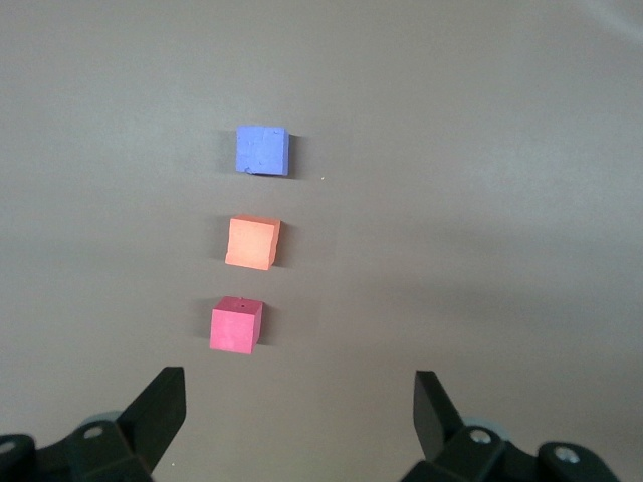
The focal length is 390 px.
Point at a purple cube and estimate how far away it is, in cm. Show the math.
Position in the image: (262, 145)
Opposite edges: (237, 149), (287, 151)
Apparent size = √((287 - 237)² + (151 - 149)²) = 50 px
True size ≈ 6.4 cm
Distance = focal length · true size / apparent size = 390 · 6.4 / 50 = 49.9 cm
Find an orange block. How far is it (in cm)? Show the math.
Position in the image: (253, 233)
Opposite edges: (249, 267), (256, 217)
Apparent size = √((256 - 249)² + (267 - 217)²) = 50 px
True size ≈ 6.7 cm
Distance = focal length · true size / apparent size = 390 · 6.7 / 50 = 52.3 cm
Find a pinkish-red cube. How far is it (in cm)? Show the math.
Position in the image: (235, 315)
Opposite edges: (232, 351), (239, 298)
Apparent size = √((239 - 232)² + (351 - 298)²) = 53 px
True size ≈ 7.8 cm
Distance = focal length · true size / apparent size = 390 · 7.8 / 53 = 57.4 cm
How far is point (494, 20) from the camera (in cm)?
52.0
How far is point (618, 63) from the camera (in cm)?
52.7
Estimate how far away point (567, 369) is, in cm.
60.0
